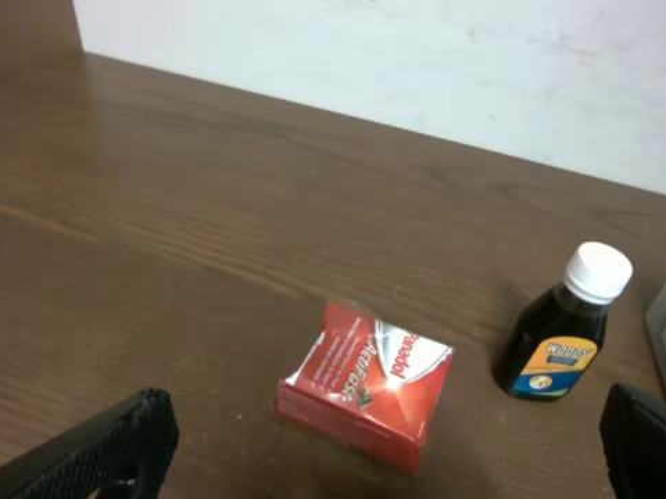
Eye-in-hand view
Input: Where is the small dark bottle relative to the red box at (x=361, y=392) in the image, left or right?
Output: Right
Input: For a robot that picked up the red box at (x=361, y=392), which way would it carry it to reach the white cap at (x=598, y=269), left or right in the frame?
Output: Right
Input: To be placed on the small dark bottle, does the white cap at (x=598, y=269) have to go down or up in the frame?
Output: Down
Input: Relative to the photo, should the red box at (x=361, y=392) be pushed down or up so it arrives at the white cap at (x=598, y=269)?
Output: Up
